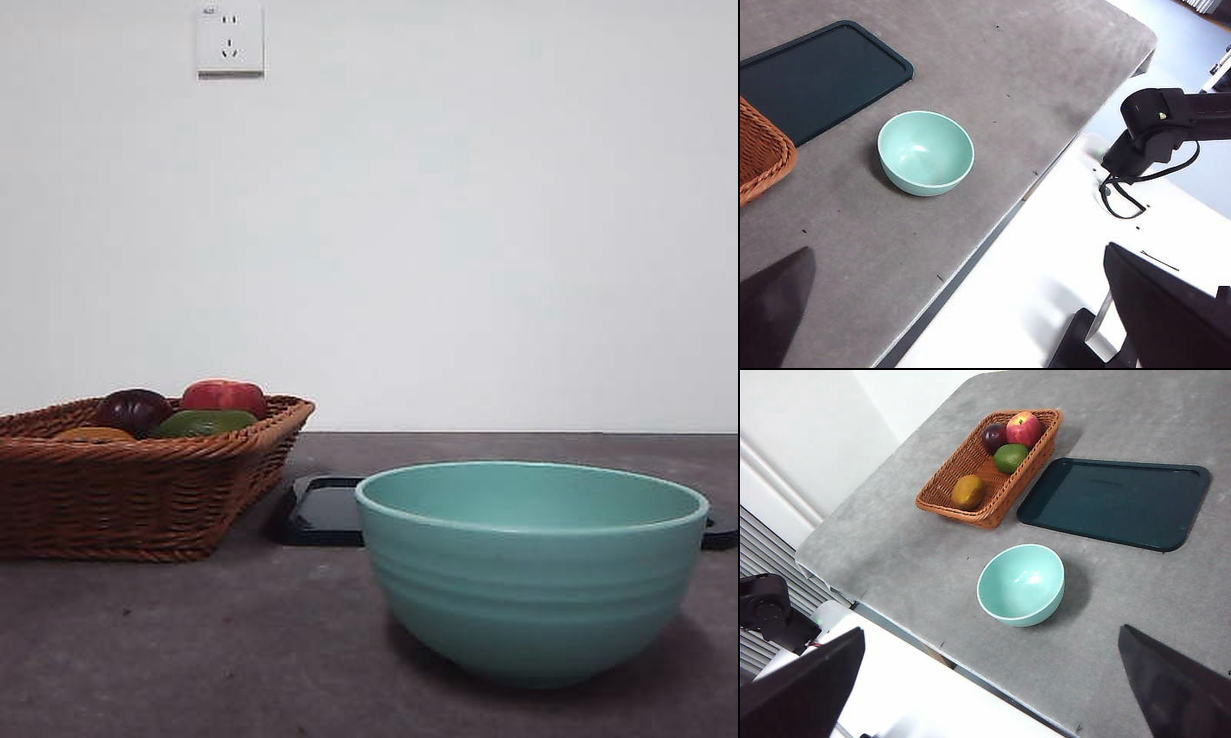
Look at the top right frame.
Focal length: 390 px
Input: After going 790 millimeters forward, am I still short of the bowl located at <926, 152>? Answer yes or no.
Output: No
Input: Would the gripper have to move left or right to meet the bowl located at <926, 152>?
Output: Left
